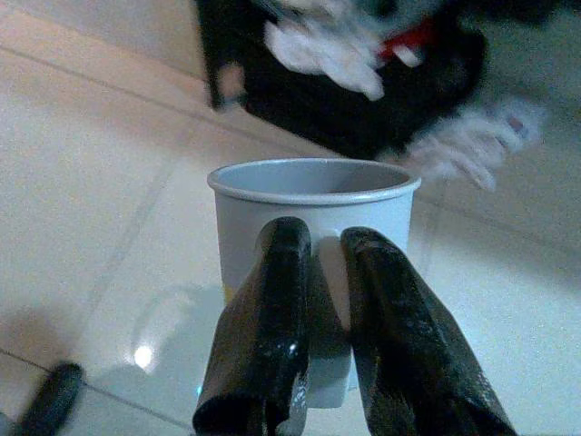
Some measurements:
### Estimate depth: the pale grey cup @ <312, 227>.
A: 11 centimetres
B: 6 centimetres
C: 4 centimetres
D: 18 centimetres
A

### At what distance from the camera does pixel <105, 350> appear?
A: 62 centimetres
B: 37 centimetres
A

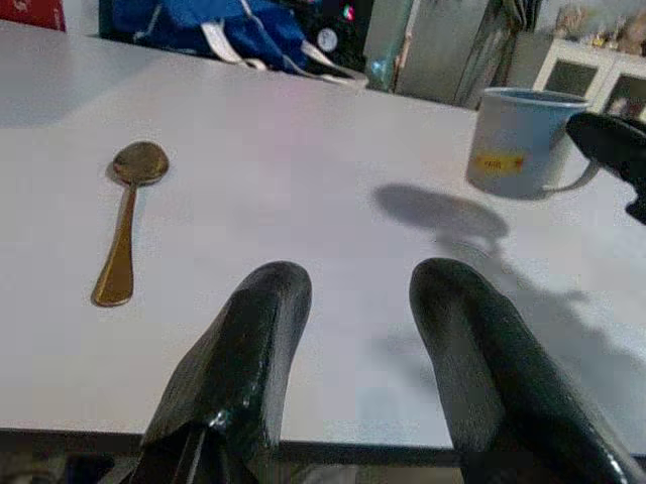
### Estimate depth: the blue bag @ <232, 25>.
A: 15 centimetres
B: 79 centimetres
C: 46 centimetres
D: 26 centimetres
B

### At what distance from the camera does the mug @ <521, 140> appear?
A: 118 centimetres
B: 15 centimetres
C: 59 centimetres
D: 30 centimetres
D

